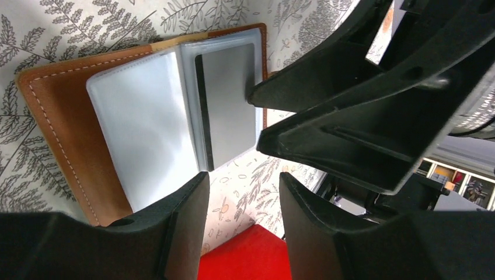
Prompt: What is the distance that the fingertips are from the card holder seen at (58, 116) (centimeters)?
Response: Approx. 9.6 centimeters

